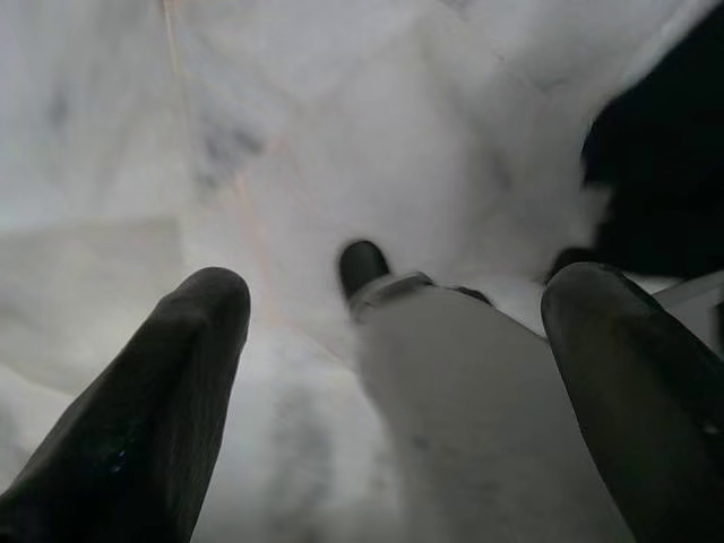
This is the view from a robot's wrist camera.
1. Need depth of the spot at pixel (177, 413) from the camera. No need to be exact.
It's about 6 cm away.
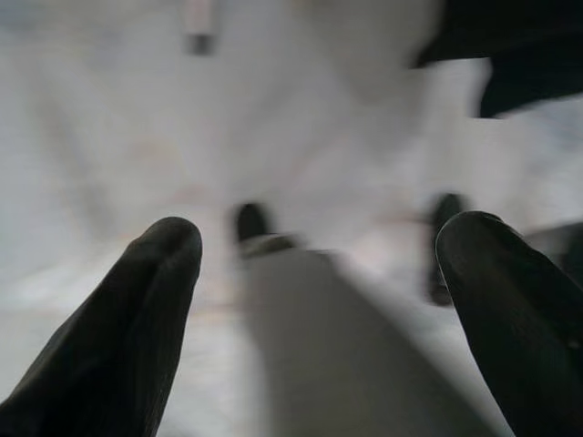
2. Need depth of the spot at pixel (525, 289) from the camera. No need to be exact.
It's about 7 cm away.
